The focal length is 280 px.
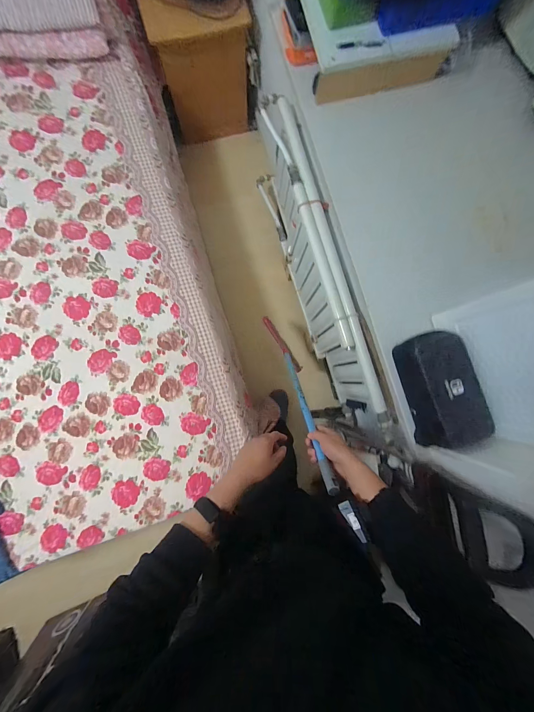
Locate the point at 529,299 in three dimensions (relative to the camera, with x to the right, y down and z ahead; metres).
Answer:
(0.516, -0.112, 0.549)

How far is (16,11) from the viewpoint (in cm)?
86.1

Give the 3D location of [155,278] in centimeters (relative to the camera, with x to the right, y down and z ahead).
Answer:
(-38.0, -26.3, 95.1)

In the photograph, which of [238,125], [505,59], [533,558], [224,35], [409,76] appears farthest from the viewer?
[238,125]

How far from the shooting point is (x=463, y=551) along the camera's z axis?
0.611 m

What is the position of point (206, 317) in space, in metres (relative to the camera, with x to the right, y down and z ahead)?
(-0.209, -0.133, 0.956)

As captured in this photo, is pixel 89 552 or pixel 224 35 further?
pixel 89 552

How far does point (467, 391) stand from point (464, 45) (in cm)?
101.3

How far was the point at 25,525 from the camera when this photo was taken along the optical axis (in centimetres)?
83.6

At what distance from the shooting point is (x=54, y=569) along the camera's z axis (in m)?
1.519

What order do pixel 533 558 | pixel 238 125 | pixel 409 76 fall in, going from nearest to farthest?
pixel 533 558
pixel 409 76
pixel 238 125

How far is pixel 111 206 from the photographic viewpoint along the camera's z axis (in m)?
0.952

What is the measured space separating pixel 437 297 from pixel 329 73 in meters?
0.708

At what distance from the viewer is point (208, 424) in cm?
91.6

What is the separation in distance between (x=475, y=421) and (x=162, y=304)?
38.26 inches

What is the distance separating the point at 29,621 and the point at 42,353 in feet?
4.987

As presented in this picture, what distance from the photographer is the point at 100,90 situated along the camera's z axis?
968 millimetres

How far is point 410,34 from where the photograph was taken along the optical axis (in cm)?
74.6

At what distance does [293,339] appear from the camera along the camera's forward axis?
1468 millimetres

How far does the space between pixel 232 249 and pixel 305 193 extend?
2.291 ft

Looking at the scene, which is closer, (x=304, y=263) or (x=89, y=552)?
(x=304, y=263)

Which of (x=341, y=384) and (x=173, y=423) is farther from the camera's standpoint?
(x=341, y=384)

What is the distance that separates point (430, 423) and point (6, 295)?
1.339 metres
